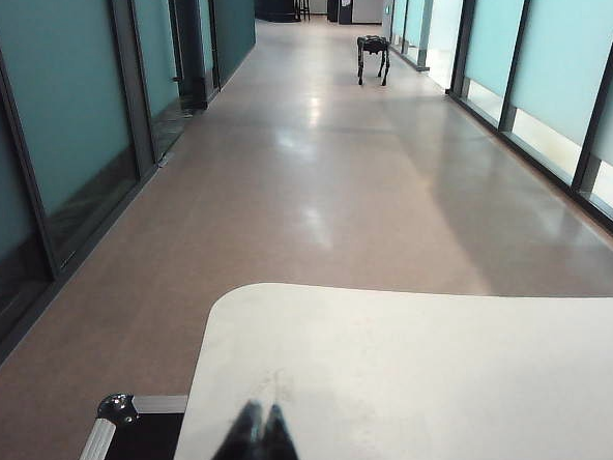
sensor-to-spot at <229, 239> distance	2.22 m
farther target (the spot at <604, 261>, the brown floor at <311, 172>)	the brown floor at <311, 172>
how much farther the spot at <110, 118> is than the spot at <85, 344>	0.90 m
the spot at <260, 270>/the spot at <588, 38> closer to camera	the spot at <260, 270>
camera-to-spot at <280, 156> distance	3.23 m
3D dist the spot at <588, 38> to the brown floor at <311, 172>	1.63 m
